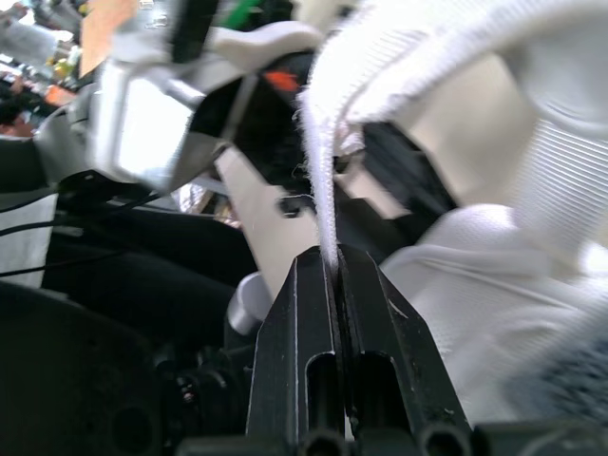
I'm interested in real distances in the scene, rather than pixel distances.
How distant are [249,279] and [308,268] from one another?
40.6cm

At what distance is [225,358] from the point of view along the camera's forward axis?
385 millimetres

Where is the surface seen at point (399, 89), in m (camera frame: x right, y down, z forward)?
(0.020, -0.030, 0.078)

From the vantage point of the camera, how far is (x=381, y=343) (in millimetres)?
61

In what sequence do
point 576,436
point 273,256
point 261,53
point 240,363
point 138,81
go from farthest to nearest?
1. point 240,363
2. point 273,256
3. point 261,53
4. point 138,81
5. point 576,436

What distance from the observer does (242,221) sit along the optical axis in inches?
12.88

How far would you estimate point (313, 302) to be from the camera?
69 mm

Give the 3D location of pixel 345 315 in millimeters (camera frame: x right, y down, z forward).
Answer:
(7, 16, 70)

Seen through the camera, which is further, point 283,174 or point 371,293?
point 283,174

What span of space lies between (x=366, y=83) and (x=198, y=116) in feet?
0.180

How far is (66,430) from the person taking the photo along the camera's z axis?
218mm

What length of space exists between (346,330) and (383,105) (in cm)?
4.8

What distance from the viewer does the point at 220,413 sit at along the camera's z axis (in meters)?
0.325

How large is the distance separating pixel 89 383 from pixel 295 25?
0.831ft

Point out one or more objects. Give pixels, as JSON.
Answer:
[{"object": "white strap", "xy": [323, 161]}]

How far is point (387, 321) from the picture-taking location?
0.212 ft

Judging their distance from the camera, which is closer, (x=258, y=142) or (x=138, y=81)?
(x=138, y=81)

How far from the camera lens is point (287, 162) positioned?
168 millimetres
